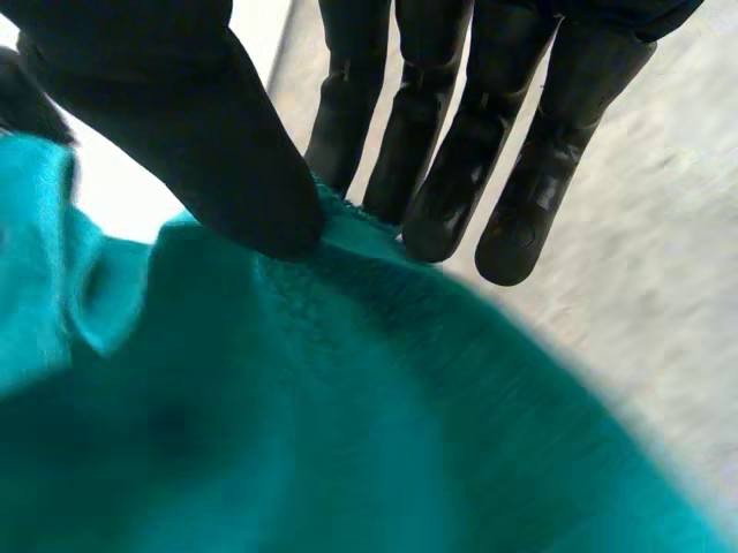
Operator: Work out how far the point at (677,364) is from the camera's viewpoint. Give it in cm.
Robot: Roughly 51.8 centimetres from the viewpoint.
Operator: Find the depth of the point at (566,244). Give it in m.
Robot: About 0.604 metres.
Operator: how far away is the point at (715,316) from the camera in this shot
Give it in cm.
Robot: 50.6 centimetres or so.
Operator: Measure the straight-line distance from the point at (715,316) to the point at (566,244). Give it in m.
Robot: roughly 0.181 metres
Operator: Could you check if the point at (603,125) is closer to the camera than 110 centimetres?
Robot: Yes.
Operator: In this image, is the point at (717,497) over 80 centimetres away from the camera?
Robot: No.
